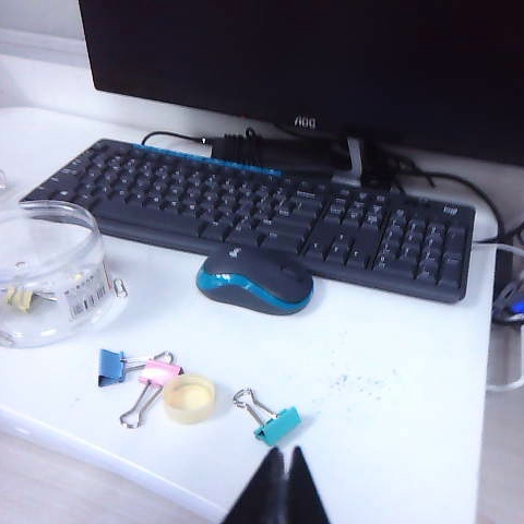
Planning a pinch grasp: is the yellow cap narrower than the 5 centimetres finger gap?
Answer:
Yes
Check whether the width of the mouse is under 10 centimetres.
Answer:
Yes
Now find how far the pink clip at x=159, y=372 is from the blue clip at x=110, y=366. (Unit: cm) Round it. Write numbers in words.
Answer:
Three centimetres
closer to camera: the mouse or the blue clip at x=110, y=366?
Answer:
The blue clip
